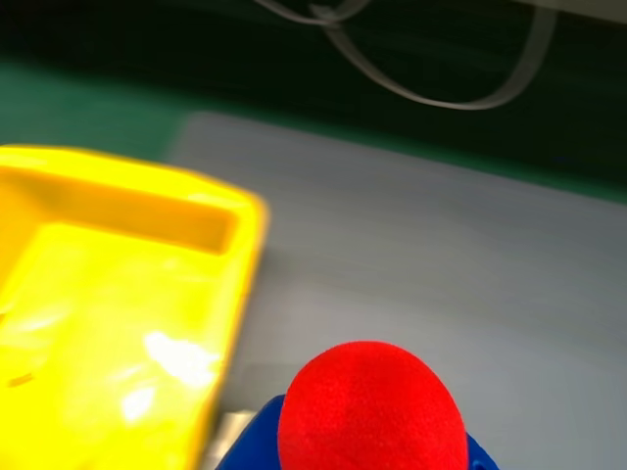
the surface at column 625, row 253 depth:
25.3 cm.
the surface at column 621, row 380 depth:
20.7 cm.
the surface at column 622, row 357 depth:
21.3 cm.
